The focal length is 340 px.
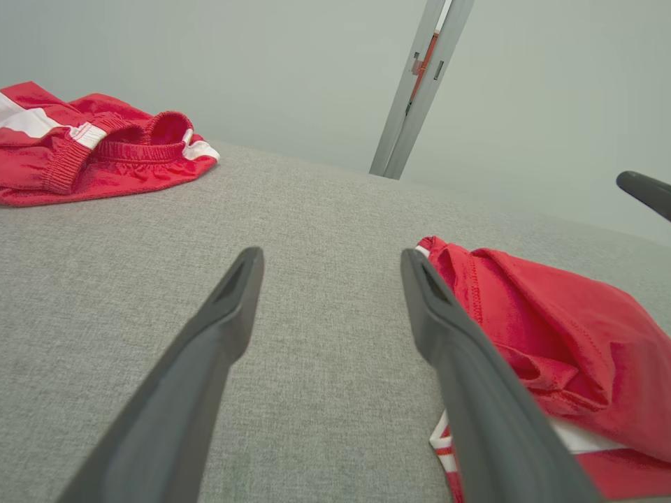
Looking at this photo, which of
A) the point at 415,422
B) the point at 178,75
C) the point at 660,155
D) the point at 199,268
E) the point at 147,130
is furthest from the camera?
the point at 660,155

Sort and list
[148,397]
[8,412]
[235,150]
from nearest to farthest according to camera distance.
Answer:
[148,397]
[8,412]
[235,150]

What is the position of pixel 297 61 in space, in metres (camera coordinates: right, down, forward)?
(-0.072, -0.363, 0.630)

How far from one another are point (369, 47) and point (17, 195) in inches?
23.44

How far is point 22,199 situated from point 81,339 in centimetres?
14.1

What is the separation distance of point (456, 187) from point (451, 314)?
789 millimetres

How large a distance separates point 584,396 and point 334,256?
18.2cm

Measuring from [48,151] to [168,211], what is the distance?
0.328ft

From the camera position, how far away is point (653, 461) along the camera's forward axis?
205mm

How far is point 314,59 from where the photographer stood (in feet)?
2.066

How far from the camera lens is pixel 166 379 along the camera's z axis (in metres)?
0.064

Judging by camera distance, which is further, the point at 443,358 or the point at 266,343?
the point at 266,343

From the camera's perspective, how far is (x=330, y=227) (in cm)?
31.6

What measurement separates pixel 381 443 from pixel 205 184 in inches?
10.35

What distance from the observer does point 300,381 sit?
196 mm

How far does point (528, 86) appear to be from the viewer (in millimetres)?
679

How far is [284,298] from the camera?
236 mm

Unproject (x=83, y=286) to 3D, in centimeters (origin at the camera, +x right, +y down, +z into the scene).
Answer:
(-15.7, 2.2, 20.3)

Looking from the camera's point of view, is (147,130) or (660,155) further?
(660,155)

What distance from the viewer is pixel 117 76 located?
2.054 feet

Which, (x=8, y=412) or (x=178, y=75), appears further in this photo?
(x=178, y=75)

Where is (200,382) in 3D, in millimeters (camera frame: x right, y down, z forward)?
(-27, 26, 67)

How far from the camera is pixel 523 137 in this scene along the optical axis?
2.437ft
